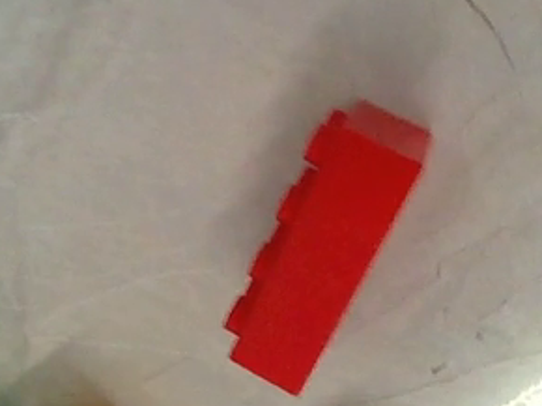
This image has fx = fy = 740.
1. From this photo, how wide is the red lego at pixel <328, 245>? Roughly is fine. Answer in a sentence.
The red lego at pixel <328, 245> is approximately 0.02 metres in width.
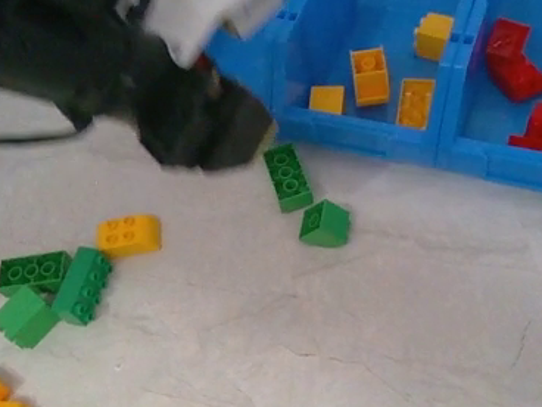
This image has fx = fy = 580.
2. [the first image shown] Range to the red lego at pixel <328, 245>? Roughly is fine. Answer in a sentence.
Seen from the camera, the red lego at pixel <328, 245> lies at a depth of 0.16 metres.
